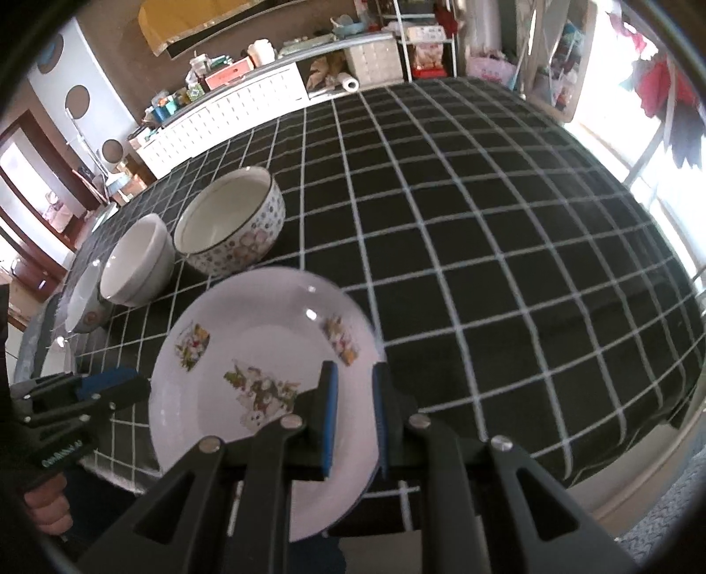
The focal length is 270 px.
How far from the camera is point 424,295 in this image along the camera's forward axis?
0.618ft

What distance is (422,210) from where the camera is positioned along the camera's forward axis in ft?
0.740

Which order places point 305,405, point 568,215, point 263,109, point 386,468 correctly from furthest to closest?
point 263,109 → point 568,215 → point 305,405 → point 386,468

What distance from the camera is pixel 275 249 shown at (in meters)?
0.242

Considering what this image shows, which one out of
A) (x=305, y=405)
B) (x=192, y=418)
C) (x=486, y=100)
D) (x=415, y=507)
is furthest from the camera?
(x=486, y=100)

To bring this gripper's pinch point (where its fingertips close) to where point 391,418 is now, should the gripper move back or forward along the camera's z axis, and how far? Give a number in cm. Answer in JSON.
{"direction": "back", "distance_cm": 4.8}

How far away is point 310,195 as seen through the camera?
26.9 cm

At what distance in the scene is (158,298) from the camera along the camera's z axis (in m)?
0.257

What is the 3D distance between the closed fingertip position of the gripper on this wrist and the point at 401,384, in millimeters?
47

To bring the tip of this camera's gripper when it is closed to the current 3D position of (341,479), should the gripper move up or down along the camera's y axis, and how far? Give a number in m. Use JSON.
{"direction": "down", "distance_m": 0.061}

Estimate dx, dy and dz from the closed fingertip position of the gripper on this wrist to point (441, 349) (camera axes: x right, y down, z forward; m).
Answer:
(0.055, -0.005, 0.038)

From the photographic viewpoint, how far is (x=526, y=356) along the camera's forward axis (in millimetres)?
150

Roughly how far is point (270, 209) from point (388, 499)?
8.60 inches

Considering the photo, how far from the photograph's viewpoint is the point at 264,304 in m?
0.188

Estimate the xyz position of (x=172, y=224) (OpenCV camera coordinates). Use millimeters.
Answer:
(-272, -113, 326)

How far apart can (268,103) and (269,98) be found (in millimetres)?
33

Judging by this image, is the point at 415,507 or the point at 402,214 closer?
the point at 415,507

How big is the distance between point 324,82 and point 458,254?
174.3 centimetres

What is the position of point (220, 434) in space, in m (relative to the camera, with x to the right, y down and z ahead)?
(-0.099, 0.099, 0.163)

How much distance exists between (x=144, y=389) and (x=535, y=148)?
0.472 meters

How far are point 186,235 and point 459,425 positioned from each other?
0.265 metres

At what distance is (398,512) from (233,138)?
1.955 ft

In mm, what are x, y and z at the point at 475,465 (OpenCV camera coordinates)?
(35, 49, 63)

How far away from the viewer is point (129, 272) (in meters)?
0.253

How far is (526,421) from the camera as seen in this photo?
0.131 metres

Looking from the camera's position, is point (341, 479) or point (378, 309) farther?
point (378, 309)
